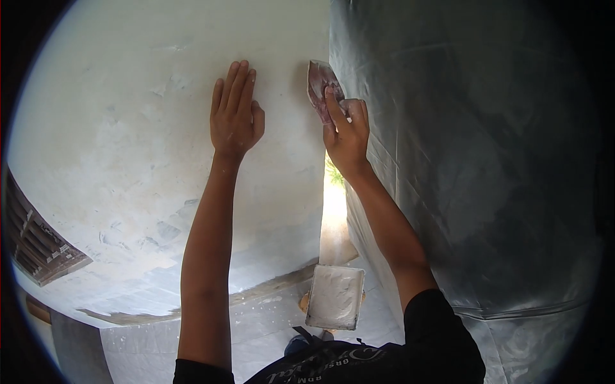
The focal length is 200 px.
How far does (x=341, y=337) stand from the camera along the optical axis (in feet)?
3.78

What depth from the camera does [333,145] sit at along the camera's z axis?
0.30 m

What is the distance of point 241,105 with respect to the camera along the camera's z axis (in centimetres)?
26.2

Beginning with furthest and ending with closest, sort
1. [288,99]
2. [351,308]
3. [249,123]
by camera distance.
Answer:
1. [351,308]
2. [288,99]
3. [249,123]

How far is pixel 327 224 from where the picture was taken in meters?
1.77

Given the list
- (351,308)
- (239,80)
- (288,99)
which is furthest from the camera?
(351,308)

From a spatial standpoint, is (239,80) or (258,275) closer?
(239,80)

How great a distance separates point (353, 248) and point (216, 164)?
1.52 metres

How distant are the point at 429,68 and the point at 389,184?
76.9 centimetres

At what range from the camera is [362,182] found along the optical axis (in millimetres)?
327

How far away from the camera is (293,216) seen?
2.068 feet

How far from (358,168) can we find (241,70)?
0.805 ft

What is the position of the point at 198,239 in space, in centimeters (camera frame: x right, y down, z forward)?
(-16.0, 6.3, 25.2)

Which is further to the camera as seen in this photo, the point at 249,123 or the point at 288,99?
the point at 288,99

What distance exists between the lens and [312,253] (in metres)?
0.96

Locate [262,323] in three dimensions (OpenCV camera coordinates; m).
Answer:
(-0.342, 0.958, 1.239)

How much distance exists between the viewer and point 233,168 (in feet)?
1.04

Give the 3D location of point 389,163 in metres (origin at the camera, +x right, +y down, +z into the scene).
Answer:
(0.171, -0.069, 0.378)

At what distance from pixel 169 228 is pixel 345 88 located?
22.81 inches

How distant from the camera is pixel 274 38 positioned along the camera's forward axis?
0.23m

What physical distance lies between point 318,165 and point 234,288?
89.0 centimetres

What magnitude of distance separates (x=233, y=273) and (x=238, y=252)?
0.737 feet
